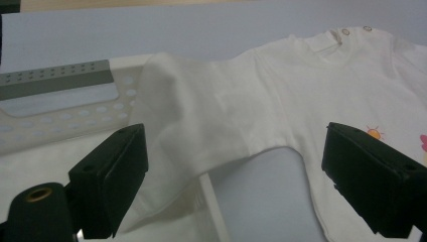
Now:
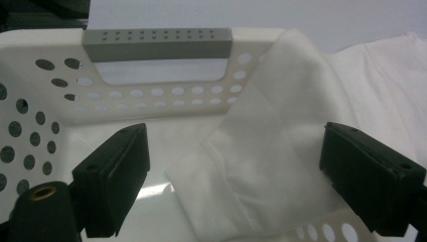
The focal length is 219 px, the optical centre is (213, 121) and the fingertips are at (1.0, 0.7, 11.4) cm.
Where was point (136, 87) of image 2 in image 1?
[43, 115]
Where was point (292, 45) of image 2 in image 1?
[156, 66]
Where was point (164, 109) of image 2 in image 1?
[78, 129]
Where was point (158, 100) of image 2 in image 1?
[69, 122]
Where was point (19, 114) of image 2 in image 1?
out of view
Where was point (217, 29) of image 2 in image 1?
[97, 62]
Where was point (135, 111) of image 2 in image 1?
[51, 135]
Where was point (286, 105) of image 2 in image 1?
[160, 112]
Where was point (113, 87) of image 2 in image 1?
[20, 118]
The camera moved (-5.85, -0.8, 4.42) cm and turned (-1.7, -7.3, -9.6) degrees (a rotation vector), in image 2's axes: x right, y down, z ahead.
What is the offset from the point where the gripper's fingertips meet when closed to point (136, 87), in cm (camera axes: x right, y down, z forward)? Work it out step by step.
In image 1: (43, 115)
Lens distortion: small
Without the rotation = (43, 115) rotated by (1.7, 7.3, 9.6) degrees = (87, 85)
Parallax in x = 87 - 136 = -49 px
Pixels from centre = 87 - 213 = -126 px
Depth = (focal length * move right - pixels from centre * move ahead) / parallax = (219 * (-5.85) - (-126) * 4.42) / (-49) = (-1281.15 - (-556.92)) / (-49) = -724.23 / (-49) = 14.8 cm
Right of the camera = (x - centre x) * depth / focal length = (136 - 213) * 14.8 / 219 = -5.2 cm
Down from the camera = (y - centre y) * depth / focal length = (87 - 121) * 14.8 / 219 = -2.3 cm
From the fingertips = (right, down, depth) - fingertips = (-5.2, -2.3, 14.8) - (1.0, 0.7, 11.4) = (-6.2, -3.0, 3.4) cm
Would the fingertips close on that exact spot? no
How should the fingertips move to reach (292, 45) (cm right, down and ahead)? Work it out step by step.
In image 1: (156, 66)
Lens distortion: small
Without the rotation = (156, 66) rotated by (1.7, 7.3, 9.6) degrees = (195, 54)
Parallax in x = 195 - 292 = -97 px
Pixels from centre = 195 - 213 = -18 px
Depth = (focal length * move right - pixels from centre * move ahead) / parallax = (219 * (-5.85) - (-18) * 4.42) / (-97) = (-1281.15 - (-79.56)) / (-97) = -1201.59 / (-97) = 12.4 cm
Right of the camera = (x - centre x) * depth / focal length = (292 - 213) * 12.4 / 219 = 4.5 cm
Down from the camera = (y - centre y) * depth / focal length = (45 - 121) * 12.4 / 219 = -4.3 cm
From the fingertips = (right, down, depth) - fingertips = (4.5, -4.3, 12.4) - (1.0, 0.7, 11.4) = (3.5, -5.0, 1.0) cm
Would the fingertips close on that exact spot? no
